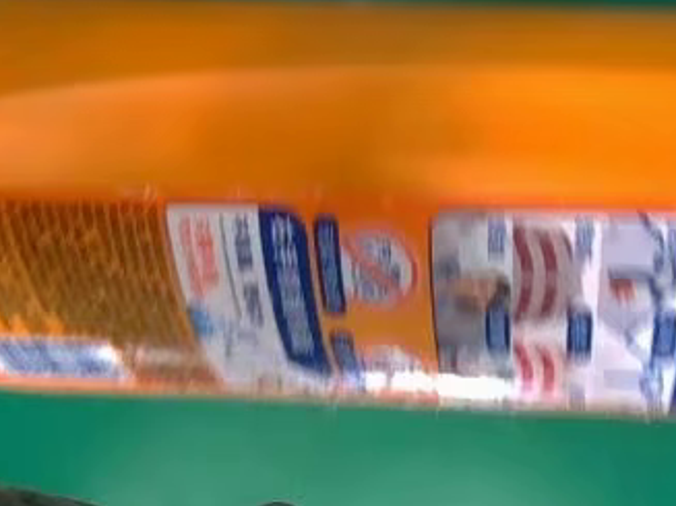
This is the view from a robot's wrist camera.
Looking through the camera, the spot at column 619, row 124 is about 159 mm away.
Relative to the camera, the spot at column 106, row 172 sits at a depth of 175 mm.
The camera's distance to the spot at column 228, row 184 comes out to 171 mm.
Relative to the camera, the spot at column 228, row 100 sits at a depth of 172 mm.
Along the camera's viewing axis, the spot at column 476, row 149 is 162 mm out.
